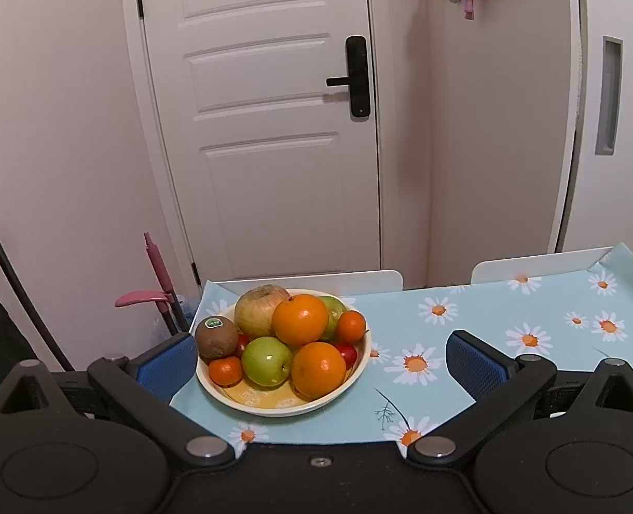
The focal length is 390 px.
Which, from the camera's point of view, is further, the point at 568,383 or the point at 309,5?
the point at 309,5

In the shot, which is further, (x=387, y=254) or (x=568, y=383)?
(x=387, y=254)

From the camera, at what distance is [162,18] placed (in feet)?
3.47

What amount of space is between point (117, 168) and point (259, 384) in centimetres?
97.5

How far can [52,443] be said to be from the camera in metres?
0.05

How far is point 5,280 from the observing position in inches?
22.96

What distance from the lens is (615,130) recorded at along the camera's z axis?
0.48m

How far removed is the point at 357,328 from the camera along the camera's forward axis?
1.375ft

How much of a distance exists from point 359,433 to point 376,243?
118.7cm

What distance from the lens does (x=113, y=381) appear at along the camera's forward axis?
0.267 ft

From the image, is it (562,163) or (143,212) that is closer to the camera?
(562,163)

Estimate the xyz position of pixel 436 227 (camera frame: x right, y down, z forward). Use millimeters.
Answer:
(435, -104, 1364)

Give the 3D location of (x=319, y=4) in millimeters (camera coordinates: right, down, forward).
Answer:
(9, -809, 1053)

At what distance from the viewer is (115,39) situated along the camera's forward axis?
3.242ft

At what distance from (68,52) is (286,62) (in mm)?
689

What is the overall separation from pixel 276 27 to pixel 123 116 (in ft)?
1.90

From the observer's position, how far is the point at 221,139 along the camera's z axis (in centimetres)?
129.1
